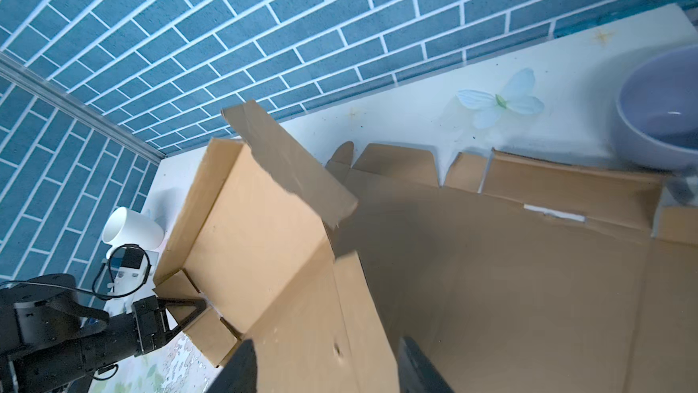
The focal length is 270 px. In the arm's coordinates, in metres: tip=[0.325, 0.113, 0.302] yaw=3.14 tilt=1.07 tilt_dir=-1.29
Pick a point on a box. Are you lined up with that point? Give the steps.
Box: pixel (519, 270)
Where the gripper would land if lowered straight down: (435, 362)
Offset right in the picture ≈ 0.112 m
Offset up in the picture ≈ 0.086 m
Picture right, in the arm's axes = (cos(yaw), sin(yaw)) = (cos(3.14), sin(3.14)) = (-1.000, 0.002)
Picture up, in the arm's axes = (-sin(yaw), cos(yaw)) = (-0.002, -1.000)
Move = offset right × picture right + offset up × picture up = 0.112 × (-1.000, 0.002) + 0.086 × (-0.002, -1.000) = (-0.112, -0.086) m
Target = tip + move = (0.325, 0.113) + (-0.112, -0.086) = (0.213, 0.027) m
Distance to move = √((-0.112)² + (-0.086)²) = 0.141 m
Lined up (within 0.02 m)? 0.141 ≥ 0.02, so no
